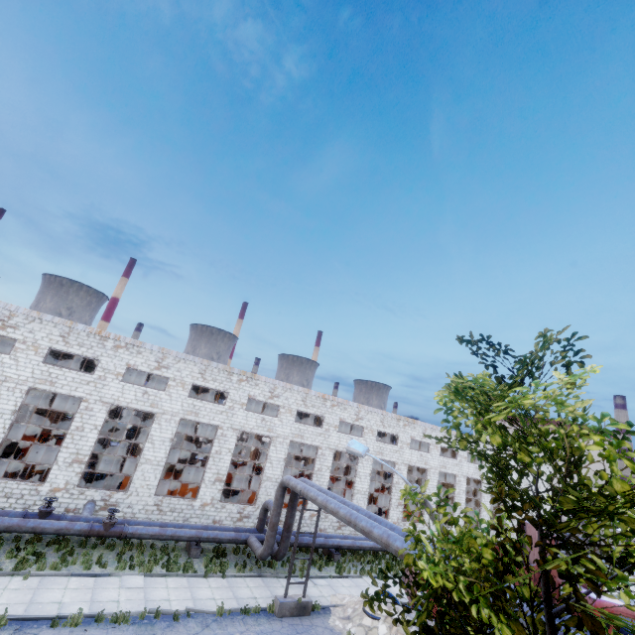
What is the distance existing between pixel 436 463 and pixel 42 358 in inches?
1403

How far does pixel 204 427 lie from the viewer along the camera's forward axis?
2290 inches

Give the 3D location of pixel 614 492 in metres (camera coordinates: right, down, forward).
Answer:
(3.32, 1.96, 3.55)

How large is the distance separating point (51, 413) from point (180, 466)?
1467 centimetres

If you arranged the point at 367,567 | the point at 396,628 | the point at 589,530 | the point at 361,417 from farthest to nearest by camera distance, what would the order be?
the point at 361,417
the point at 367,567
the point at 396,628
the point at 589,530

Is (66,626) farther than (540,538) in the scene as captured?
Yes

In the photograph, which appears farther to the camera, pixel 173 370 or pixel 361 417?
pixel 361 417

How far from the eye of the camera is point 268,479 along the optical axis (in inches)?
992

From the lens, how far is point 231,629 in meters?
12.8

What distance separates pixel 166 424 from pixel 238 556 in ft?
31.8

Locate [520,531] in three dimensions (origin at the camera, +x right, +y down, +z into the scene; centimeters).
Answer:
(242, 255, 379)

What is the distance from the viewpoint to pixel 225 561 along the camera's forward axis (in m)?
18.5

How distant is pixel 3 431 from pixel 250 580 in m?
16.5

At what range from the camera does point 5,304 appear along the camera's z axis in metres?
19.4

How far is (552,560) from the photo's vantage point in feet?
11.4

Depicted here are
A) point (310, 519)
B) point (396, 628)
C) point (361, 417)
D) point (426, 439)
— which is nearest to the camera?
point (396, 628)

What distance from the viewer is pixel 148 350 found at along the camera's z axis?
22859mm

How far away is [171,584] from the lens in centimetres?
1494

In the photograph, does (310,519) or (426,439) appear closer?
(310,519)

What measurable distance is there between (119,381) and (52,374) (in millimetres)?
3697

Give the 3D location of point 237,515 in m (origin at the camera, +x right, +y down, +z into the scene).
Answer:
(-5.94, 14.71, 23.59)

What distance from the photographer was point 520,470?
198 inches

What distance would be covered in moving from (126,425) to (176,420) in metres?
39.4
